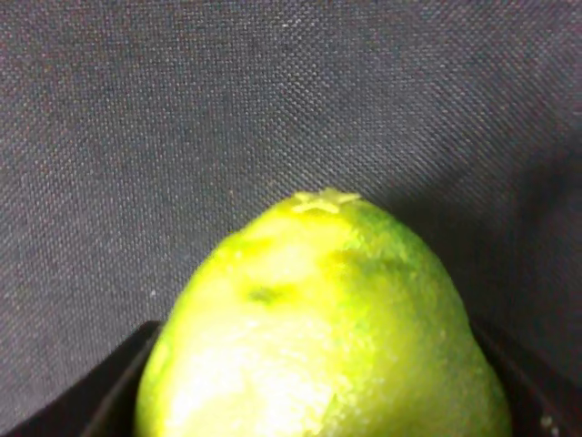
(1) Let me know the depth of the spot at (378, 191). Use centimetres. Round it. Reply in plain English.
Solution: The depth of the spot at (378, 191) is 19 cm.
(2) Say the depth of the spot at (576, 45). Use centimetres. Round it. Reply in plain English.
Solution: Along the camera's viewing axis, the spot at (576, 45) is 18 cm out.
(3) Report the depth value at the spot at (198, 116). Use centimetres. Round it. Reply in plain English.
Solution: The depth of the spot at (198, 116) is 19 cm.
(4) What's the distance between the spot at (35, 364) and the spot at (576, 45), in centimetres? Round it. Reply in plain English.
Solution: Between the spot at (35, 364) and the spot at (576, 45), the distance is 22 cm.
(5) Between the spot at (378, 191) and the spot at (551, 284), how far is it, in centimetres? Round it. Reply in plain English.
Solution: The real-world distance between the spot at (551, 284) and the spot at (378, 191) is approximately 7 cm.
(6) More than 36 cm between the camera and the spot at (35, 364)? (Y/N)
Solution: N
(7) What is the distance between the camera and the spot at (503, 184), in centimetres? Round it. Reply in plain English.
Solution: Relative to the camera, the spot at (503, 184) sits at a depth of 19 cm.
